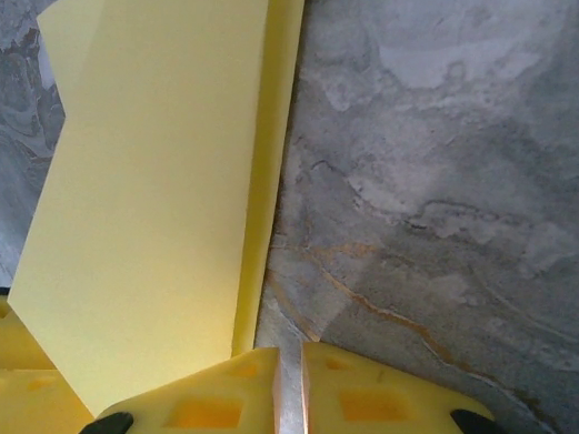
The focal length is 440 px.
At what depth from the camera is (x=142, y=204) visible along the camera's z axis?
0.329ft

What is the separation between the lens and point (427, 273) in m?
0.07

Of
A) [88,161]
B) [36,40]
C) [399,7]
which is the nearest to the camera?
[399,7]

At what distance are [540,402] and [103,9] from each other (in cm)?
11.1

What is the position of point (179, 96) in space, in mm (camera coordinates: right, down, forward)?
(-22, -24, 86)

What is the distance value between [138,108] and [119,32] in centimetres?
1.7

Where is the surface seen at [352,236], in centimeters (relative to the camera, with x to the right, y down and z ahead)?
(1.1, 0.4, 7.8)

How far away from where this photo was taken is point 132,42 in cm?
9.0

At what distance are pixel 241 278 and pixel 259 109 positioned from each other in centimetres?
3.8

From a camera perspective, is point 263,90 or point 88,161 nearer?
point 263,90

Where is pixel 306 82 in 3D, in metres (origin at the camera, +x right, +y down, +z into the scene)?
(0.003, -0.023, 0.074)

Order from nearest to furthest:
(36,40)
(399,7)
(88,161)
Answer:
(399,7) → (88,161) → (36,40)

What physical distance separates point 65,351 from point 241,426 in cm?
8.3

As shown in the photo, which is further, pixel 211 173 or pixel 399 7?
pixel 211 173

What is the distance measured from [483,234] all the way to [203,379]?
2.03 inches

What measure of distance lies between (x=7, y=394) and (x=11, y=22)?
0.12 m

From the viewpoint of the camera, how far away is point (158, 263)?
0.339 feet

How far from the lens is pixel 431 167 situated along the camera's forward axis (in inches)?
2.52

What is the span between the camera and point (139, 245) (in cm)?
10.4

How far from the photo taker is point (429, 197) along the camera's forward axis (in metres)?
0.07

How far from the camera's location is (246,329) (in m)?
0.10

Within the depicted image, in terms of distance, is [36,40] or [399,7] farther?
[36,40]

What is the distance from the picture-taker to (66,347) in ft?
0.40
